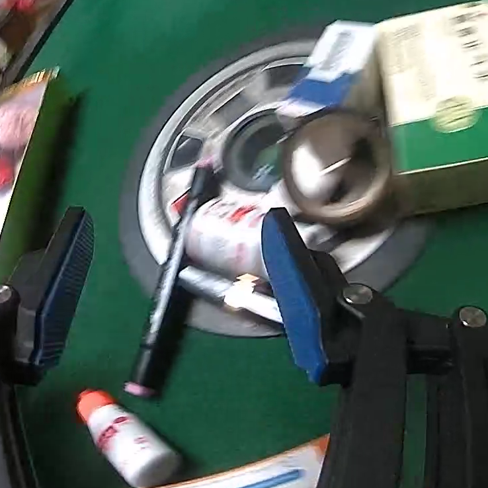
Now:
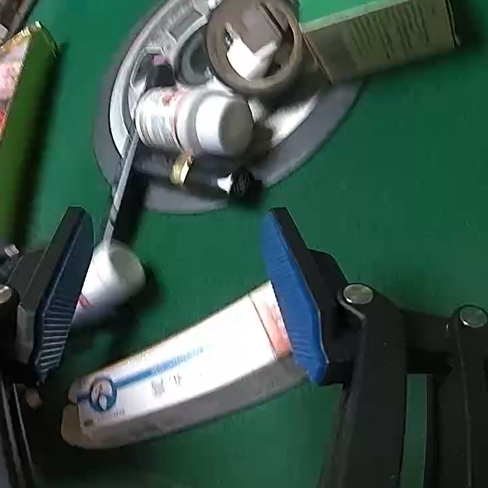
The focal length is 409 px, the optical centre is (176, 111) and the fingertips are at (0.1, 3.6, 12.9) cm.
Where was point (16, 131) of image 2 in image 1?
[25, 193]
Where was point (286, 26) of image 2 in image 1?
[365, 148]
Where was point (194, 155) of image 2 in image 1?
[256, 282]
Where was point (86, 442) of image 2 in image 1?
out of view
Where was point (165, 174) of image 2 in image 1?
[216, 296]
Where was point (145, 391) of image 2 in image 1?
out of view
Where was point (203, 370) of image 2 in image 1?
out of view
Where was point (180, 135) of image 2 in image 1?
[244, 262]
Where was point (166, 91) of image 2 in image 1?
[228, 206]
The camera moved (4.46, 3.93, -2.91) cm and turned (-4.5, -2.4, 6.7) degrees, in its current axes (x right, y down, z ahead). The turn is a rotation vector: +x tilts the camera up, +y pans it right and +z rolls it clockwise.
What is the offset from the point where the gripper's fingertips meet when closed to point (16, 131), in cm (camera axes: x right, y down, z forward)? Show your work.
In image 1: (25, 193)
Lens distortion: too large to triangulate
Depth ≈ 34.9 cm
Right of the camera ≈ -14.4 cm
Down from the camera ≈ 1.8 cm
From the fingertips = (right, down, depth) - fingertips = (-14.4, 1.8, 34.9) - (0.1, 3.6, 12.9) = (-14.5, -1.8, 22.0) cm
Between the fingers? no
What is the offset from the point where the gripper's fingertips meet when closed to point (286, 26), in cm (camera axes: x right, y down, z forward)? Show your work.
In image 1: (365, 148)
Lens distortion: too large to triangulate
Depth ≈ 22.1 cm
Right of the camera ≈ 6.2 cm
Down from the camera ≈ -4.8 cm
From the fingertips = (right, down, depth) - fingertips = (6.2, -4.8, 22.1) - (0.1, 3.6, 12.9) = (6.1, -8.4, 9.2) cm
Between the fingers? no
